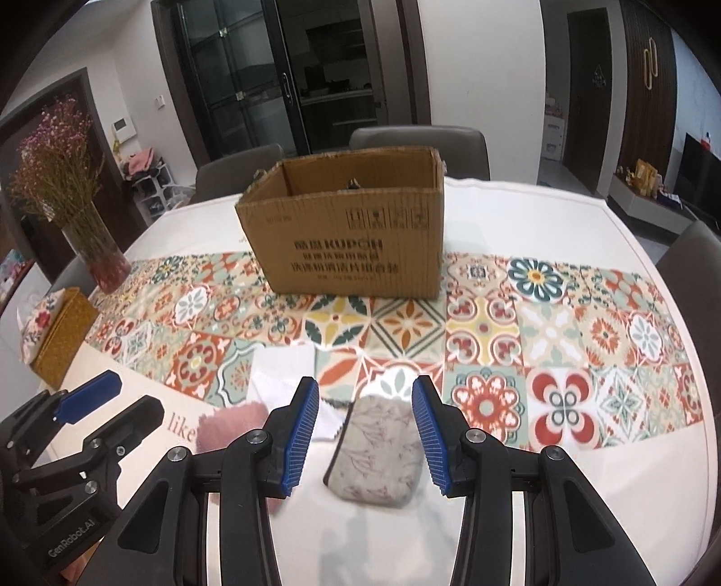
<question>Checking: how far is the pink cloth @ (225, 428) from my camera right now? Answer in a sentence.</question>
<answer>The pink cloth @ (225, 428) lies at roughly 0.238 metres from the camera.</answer>
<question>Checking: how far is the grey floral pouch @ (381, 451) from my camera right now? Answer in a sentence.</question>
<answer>The grey floral pouch @ (381, 451) lies at roughly 0.220 metres from the camera.</answer>
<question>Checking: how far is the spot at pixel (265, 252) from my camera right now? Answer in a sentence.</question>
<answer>The spot at pixel (265, 252) lies at roughly 0.326 metres from the camera.</answer>
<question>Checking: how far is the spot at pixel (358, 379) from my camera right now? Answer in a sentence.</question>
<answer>The spot at pixel (358, 379) lies at roughly 0.288 metres from the camera.</answer>
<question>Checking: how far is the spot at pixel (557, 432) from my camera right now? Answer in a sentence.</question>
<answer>The spot at pixel (557, 432) lies at roughly 0.208 metres from the camera.</answer>
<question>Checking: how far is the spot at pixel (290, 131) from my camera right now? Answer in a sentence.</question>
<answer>The spot at pixel (290, 131) lies at roughly 1.391 metres from the camera.</answer>
